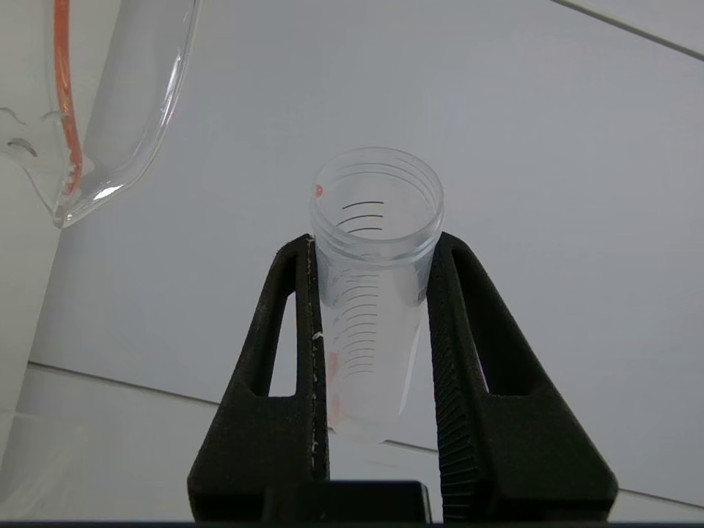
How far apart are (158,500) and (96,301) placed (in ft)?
0.557

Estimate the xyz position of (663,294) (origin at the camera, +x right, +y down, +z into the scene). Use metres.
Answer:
(0.287, 0.028, 0.448)

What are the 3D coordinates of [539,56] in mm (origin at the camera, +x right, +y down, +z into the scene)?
(157, -174, 407)

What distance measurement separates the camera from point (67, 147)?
1.025 ft

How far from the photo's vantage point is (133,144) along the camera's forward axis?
1.172 feet

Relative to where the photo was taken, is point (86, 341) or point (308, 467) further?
point (86, 341)

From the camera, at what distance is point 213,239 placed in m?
0.373

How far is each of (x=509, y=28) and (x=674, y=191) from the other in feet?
0.690

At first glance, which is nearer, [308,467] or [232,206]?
[308,467]

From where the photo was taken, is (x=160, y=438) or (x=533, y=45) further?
(x=533, y=45)

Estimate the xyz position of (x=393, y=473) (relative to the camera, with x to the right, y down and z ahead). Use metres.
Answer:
(0.036, 0.182, 0.414)

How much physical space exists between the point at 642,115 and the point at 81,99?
452 mm

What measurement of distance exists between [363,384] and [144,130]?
281 mm

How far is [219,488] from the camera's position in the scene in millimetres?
86

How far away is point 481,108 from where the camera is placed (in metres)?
0.403

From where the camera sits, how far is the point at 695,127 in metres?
0.437

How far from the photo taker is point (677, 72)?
1.406 ft

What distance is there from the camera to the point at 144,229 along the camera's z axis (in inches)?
14.29

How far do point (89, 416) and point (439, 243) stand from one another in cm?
34.0

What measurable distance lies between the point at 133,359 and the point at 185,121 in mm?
190

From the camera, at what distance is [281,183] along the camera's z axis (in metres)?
0.380
